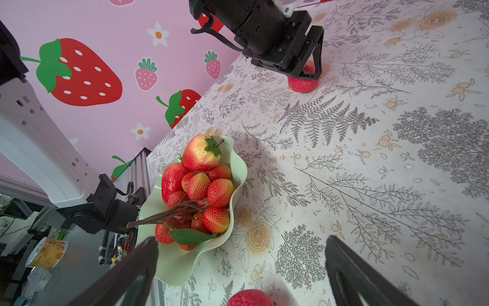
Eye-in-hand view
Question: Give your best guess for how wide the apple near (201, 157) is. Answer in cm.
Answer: 5.9 cm wide.

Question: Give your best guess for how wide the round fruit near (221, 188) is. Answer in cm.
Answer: 3.4 cm wide.

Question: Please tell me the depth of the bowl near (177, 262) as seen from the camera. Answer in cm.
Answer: It's about 24.7 cm away.

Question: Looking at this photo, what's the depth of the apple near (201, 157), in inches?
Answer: Somewhere near 10.9 in.

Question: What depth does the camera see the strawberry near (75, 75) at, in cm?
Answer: I'd estimate 49.5 cm.

